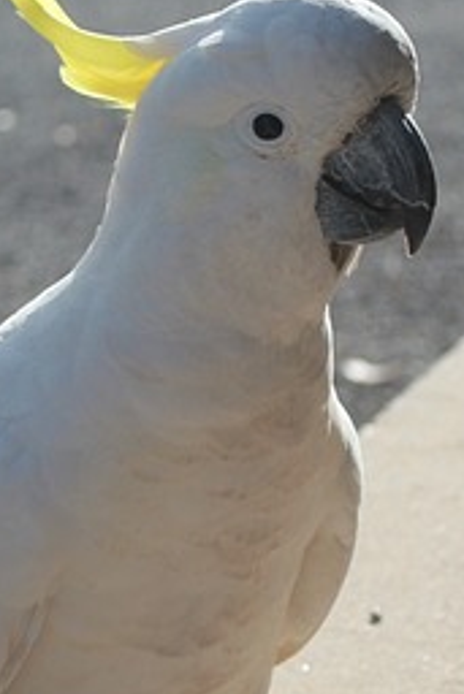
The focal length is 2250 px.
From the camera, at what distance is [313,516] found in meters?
2.19

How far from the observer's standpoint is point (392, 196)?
1.88 meters

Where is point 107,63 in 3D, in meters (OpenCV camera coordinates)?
(-0.12, -0.27, 2.14)

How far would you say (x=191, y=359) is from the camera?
1.98 meters

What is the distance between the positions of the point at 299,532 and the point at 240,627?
107 millimetres

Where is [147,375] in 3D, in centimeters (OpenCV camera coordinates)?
(-7, 3, 200)

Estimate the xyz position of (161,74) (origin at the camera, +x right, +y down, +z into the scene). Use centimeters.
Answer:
(-6, -25, 202)

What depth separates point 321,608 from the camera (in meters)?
2.40

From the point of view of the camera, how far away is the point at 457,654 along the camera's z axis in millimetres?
2760

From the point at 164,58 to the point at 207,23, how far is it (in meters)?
0.08

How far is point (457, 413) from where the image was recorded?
11.4 feet

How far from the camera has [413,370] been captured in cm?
436

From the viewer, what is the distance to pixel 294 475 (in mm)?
2085

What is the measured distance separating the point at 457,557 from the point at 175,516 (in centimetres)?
103

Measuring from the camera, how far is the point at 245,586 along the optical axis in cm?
213

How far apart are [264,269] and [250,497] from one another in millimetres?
232

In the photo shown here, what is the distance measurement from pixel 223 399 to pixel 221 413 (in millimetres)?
14

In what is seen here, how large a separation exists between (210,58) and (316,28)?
0.39ft
